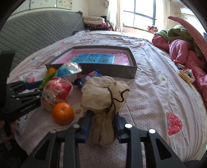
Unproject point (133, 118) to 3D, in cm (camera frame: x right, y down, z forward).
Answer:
(5.4, 4.9, 12.6)

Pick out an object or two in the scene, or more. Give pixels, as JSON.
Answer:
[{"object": "tray", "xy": [133, 64]}]

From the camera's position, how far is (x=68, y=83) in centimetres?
14.3

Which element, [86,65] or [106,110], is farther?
[86,65]

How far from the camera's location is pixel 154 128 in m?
0.108

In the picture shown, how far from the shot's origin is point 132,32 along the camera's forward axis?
2.078m

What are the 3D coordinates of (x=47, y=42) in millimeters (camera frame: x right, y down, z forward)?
(-655, -564, 643)

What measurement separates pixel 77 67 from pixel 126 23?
3209mm

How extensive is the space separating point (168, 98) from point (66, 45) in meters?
0.630

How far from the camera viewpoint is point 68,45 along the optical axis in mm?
473

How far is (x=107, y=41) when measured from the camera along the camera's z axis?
0.522 meters

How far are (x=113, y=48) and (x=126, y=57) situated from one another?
0.337ft

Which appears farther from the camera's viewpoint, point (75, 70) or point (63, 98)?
point (75, 70)

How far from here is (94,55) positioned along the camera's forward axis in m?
0.319

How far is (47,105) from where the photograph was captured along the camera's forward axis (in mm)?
119

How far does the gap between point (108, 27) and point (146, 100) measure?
2137 millimetres

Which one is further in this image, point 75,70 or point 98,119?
point 75,70

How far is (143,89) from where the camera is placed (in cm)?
17.3
